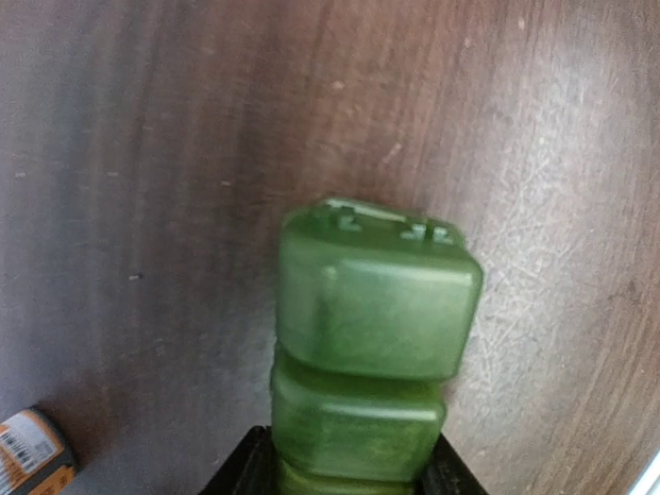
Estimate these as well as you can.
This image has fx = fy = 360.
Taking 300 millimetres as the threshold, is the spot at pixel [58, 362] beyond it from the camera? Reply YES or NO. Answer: NO.
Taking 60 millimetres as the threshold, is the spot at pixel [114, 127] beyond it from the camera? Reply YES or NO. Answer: YES.
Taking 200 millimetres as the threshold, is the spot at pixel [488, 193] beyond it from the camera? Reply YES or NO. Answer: NO.
